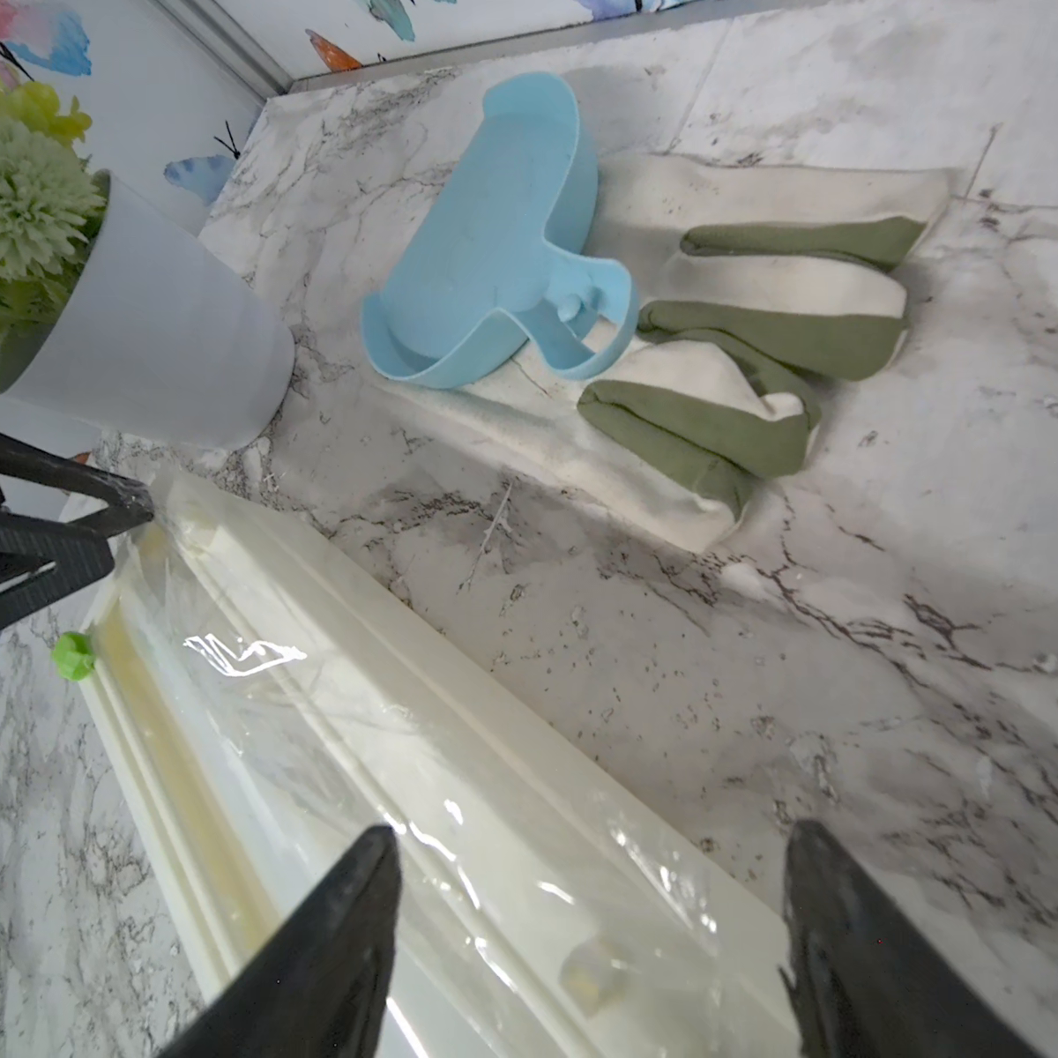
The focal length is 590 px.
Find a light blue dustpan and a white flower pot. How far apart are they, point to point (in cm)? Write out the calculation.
Light blue dustpan: pixel (491, 284), depth ≈ 28.4 cm
White flower pot: pixel (161, 358), depth ≈ 31.7 cm
Gap in the image plane ≈ 18.3 cm
Depth gap = 31.7 - 28.4 = 3.3 cm
Total distance = √(gap in the image plane² + depth gap²) = √(18.3² + 3.3²) = 18.6 cm
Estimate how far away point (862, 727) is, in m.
0.16
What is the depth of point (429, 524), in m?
0.28
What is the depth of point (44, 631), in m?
0.50
